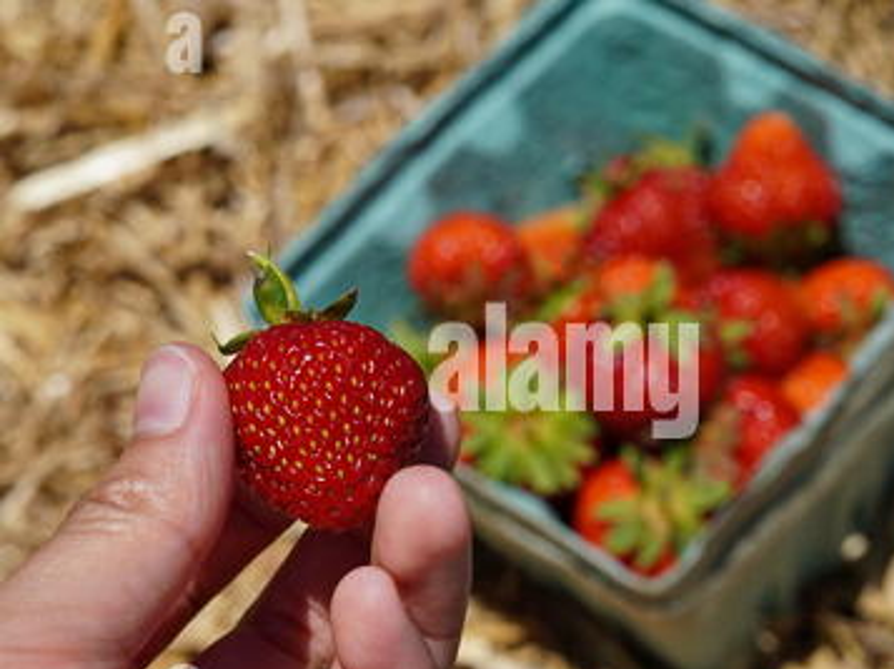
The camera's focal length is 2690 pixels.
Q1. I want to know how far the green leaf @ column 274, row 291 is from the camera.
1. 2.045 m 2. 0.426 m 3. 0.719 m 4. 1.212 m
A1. 2.

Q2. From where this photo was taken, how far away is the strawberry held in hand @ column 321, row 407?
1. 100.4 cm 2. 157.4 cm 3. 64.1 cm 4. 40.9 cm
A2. 4.

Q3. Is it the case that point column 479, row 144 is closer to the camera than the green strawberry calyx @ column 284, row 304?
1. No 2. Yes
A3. 1.

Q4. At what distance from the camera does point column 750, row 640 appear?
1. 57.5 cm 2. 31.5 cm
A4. 1.

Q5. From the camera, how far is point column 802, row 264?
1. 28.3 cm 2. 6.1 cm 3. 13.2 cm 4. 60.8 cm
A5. 4.

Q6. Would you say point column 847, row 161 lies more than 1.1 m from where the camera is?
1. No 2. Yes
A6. 1.

